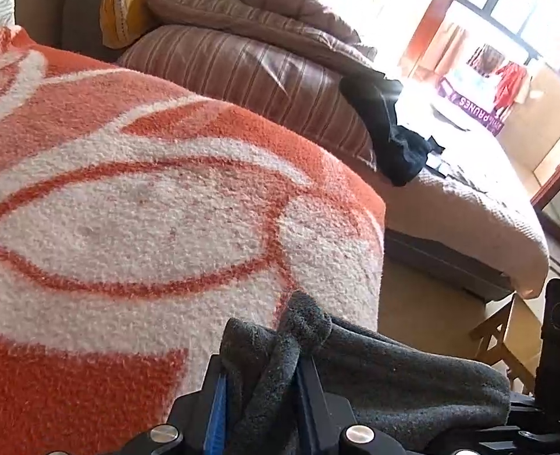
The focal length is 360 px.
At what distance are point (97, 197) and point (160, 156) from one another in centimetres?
8.9

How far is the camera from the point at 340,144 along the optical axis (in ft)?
3.057

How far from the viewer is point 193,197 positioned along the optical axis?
1.088 ft

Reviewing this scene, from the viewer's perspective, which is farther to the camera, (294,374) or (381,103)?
(381,103)

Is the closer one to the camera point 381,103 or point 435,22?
point 381,103

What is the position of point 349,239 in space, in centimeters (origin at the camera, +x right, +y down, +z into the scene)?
(7.2, 1.2, 37.2)

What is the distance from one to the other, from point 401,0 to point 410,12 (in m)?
0.109

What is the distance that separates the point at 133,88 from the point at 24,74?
0.557 feet

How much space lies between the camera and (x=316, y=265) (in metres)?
0.328

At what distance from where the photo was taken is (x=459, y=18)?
8.206 feet

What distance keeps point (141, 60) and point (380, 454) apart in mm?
990

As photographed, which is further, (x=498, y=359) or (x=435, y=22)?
(x=435, y=22)

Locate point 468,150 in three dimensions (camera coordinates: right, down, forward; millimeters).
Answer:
(739, -320, 1257)

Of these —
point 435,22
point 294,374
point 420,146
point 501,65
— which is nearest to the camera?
point 294,374

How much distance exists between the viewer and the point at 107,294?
23.6 centimetres

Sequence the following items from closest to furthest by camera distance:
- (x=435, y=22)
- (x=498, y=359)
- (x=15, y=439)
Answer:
(x=15, y=439) < (x=498, y=359) < (x=435, y=22)

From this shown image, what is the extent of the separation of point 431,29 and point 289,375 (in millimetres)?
2718

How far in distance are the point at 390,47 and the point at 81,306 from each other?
2723 millimetres

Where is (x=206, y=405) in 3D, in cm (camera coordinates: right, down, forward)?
(-1.9, 4.6, 8.4)

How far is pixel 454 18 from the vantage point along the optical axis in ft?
8.256

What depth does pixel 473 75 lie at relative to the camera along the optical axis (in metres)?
2.765

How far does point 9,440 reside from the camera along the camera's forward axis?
0.462 feet

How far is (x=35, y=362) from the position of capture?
183 millimetres
